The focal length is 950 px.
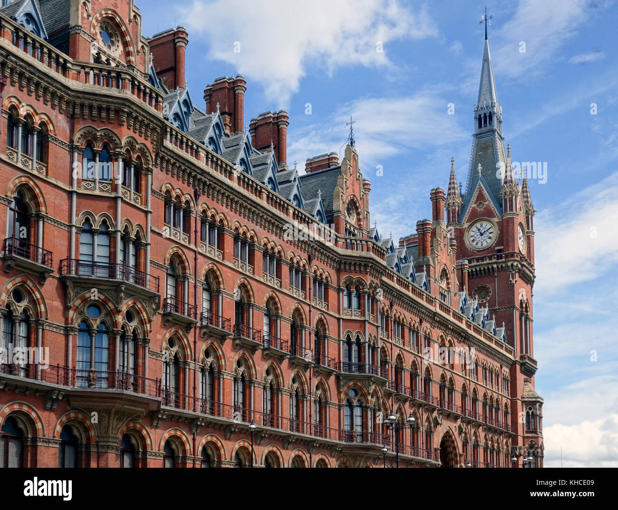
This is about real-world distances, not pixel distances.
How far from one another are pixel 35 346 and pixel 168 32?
27479mm

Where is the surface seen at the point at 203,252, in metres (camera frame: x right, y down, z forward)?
(-5.45, -0.11, 48.97)

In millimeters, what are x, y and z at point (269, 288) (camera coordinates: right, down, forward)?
(-2273, 1970, 55094)

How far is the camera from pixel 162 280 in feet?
148

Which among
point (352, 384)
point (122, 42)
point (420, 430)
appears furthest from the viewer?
point (420, 430)

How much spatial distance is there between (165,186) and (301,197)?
1785 cm

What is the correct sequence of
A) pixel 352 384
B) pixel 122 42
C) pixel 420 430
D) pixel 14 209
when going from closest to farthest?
1. pixel 14 209
2. pixel 122 42
3. pixel 352 384
4. pixel 420 430

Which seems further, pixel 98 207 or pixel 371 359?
pixel 371 359

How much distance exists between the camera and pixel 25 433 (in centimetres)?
3612

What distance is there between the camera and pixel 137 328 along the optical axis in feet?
136

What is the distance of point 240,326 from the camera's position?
51.5 metres

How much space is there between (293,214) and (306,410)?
1204 centimetres

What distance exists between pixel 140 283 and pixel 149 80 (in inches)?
567

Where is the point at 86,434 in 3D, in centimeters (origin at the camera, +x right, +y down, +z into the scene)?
(-905, 733, 3872)

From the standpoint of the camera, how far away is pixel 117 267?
4047 centimetres

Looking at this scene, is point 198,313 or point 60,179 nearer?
point 60,179

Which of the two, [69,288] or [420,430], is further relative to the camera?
[420,430]

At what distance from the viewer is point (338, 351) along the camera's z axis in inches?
2448

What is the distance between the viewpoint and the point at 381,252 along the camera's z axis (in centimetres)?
6781

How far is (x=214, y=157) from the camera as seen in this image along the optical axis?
5075 centimetres

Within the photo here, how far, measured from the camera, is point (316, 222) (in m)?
61.9

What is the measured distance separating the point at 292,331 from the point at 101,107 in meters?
21.3

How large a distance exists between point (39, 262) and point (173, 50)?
80.3ft
